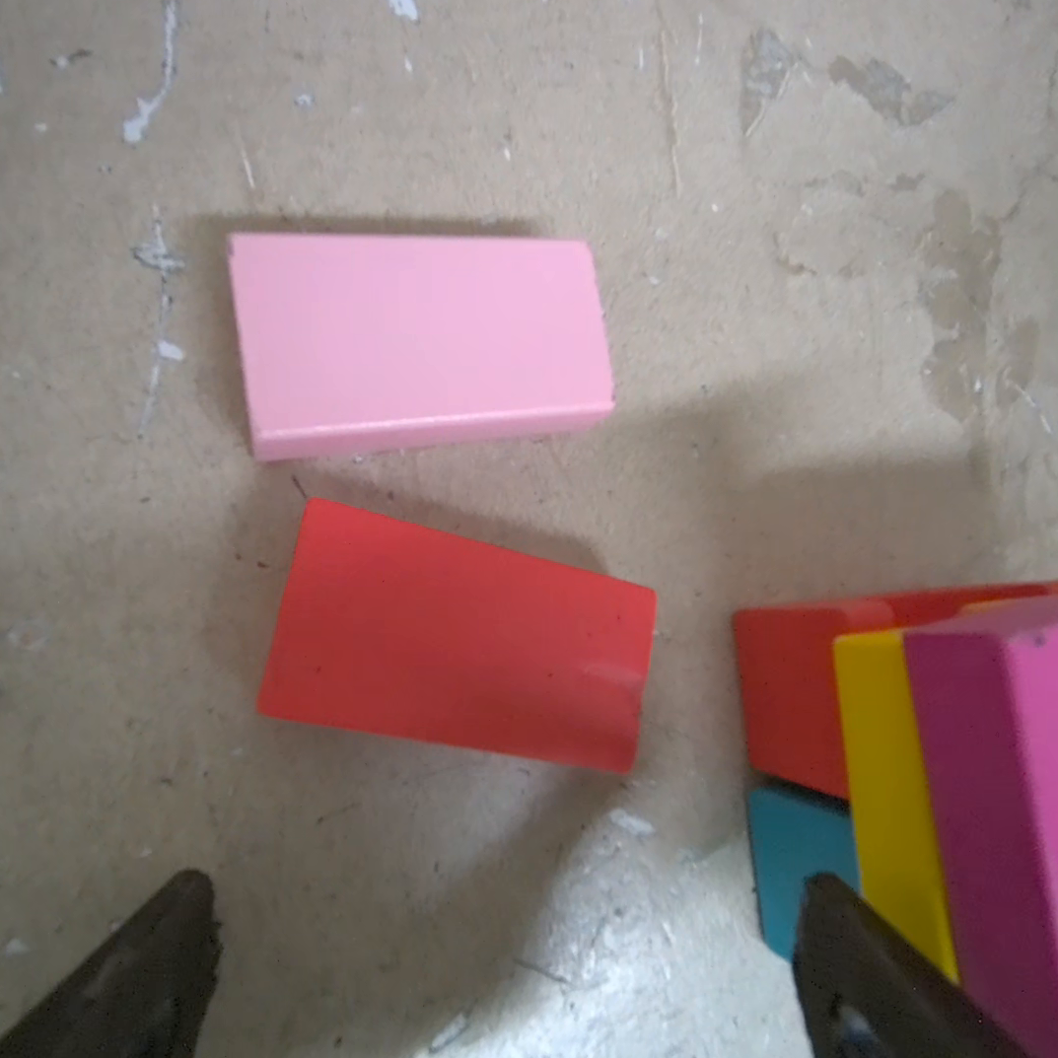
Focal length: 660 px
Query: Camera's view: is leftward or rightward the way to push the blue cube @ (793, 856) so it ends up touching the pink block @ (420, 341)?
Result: Leftward.
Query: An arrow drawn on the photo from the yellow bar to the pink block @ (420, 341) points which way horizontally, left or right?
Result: Left.
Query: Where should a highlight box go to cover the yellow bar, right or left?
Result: Right.
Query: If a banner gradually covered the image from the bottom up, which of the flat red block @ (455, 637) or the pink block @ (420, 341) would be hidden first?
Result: The flat red block.
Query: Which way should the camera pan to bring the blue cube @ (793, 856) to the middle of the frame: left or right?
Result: Right.
